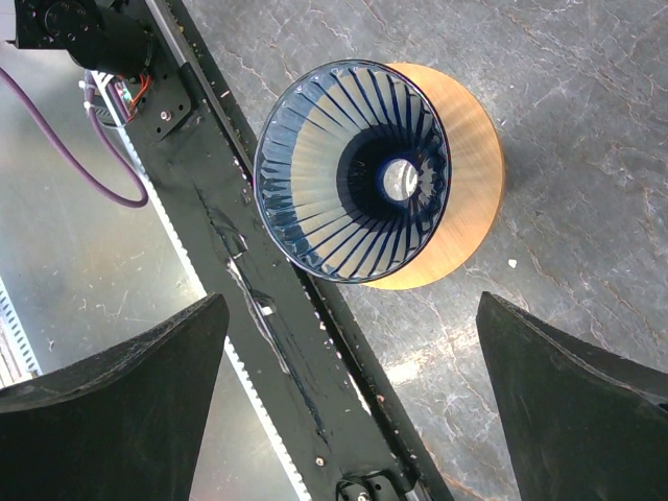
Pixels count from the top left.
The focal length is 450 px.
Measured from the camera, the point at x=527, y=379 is 10.5 cm away.
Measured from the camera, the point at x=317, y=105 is 21.5 cm away.
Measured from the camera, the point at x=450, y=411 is 38.9 cm away.
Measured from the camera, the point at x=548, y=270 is 33.9 cm away.
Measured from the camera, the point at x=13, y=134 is 64.4 cm away.
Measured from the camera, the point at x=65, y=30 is 40.1 cm away.
